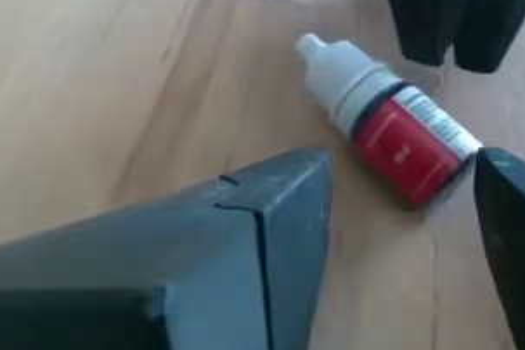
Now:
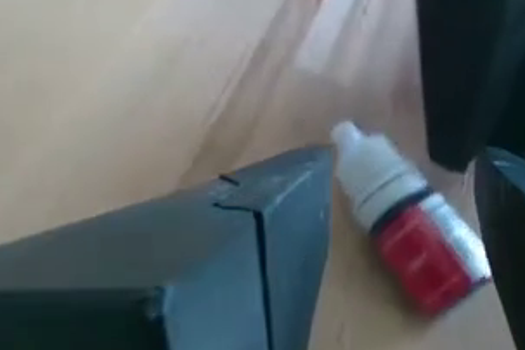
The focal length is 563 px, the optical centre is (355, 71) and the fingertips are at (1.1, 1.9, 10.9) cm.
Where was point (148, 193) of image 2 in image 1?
[112, 152]
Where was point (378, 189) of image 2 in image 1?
[351, 90]
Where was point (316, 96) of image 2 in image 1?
[274, 17]
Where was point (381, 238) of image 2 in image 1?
[362, 136]
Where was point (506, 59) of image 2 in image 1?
out of view
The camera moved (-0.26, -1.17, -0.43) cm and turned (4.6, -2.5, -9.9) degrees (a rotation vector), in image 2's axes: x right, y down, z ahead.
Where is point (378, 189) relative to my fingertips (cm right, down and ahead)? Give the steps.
In image 1: (351, 90)
Lens distortion: small
Without the rotation = (351, 90) rotated by (-4.6, 2.5, 9.9) degrees = (368, 136)
Disparity in y = 136 - 189 = -53 px
Pixels from centre = 136 - 71 = 65 px
Depth = (focal length × move down - pixels from centre × move ahead) / disparity = (563 × (-1.17) - 65 × (-0.43)) / (-53) = (-658.71 - (-27.95)) / (-53) = -630.76 / (-53) = 11.9 cm
Right of the camera = (x - centre x) × depth / focal length = (378 - 355) × 11.9 / 563 = 0.5 cm
Down from the camera = (y - centre y) × depth / focal length = (189 - 71) × 11.9 / 563 = 2.5 cm
Offset = (right, down, depth) - fingertips = (0.5, 2.5, 11.9) - (1.1, 1.9, 10.9) = (-0.6, 0.6, 1.0) cm
Between the fingers? maybe
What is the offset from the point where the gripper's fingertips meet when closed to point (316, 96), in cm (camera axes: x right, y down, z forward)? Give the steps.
In image 1: (274, 17)
Lens distortion: small
Without the rotation = (274, 17) rotated by (-4.6, 2.5, 9.9) degrees = (306, 51)
Disparity in y = 51 - 96 = -45 px
Pixels from centre = 51 - 71 = -20 px
Depth = (focal length × move down - pixels from centre × move ahead) / disparity = (563 × (-1.17) - (-20) × (-0.43)) / (-45) = (-658.71 - 8.6) / (-45) = -667.31 / (-45) = 14.8 cm
Right of the camera = (x - centre x) × depth / focal length = (316 - 355) × 14.8 / 563 = -1.0 cm
Down from the camera = (y - centre y) × depth / focal length = (96 - 71) × 14.8 / 563 = 0.7 cm
Offset = (right, down, depth) - fingertips = (-1.0, 0.7, 14.8) - (1.1, 1.9, 10.9) = (-2.1, -1.2, 3.9) cm
Between the fingers? no
